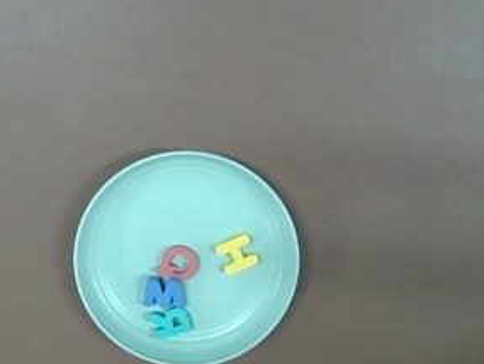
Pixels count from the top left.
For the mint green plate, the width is 19.8 cm.
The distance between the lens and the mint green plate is 59.3 cm.
